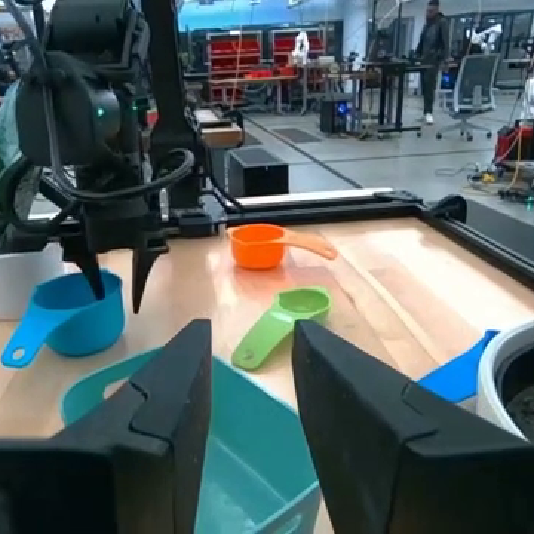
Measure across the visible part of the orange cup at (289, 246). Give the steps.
True size ≈ 12.5 cm
Edge pixels: (232, 246), (333, 246)
Size in pixels = 333 − 232 = 101 px
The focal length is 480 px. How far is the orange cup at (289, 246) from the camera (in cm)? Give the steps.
Distance = focal length × true size / size in pixels = 480 × 12.5 / 101 = 59.4 cm
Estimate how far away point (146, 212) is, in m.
0.395
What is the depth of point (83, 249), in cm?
42.9
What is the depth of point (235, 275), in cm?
59.2
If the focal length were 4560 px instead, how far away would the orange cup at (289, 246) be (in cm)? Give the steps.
Distance = focal length × true size / size in pixels = 4560 × 12.5 / 101 = 564.4 cm
